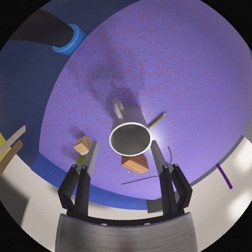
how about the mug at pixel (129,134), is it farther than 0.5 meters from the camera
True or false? false
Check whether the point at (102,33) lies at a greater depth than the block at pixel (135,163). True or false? false
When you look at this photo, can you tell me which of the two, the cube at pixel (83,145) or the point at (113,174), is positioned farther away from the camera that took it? the point at (113,174)
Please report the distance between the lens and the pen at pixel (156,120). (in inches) ~9.8 inches
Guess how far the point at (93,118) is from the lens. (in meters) ~0.251 meters
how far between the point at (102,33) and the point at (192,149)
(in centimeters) ~54.4 centimeters
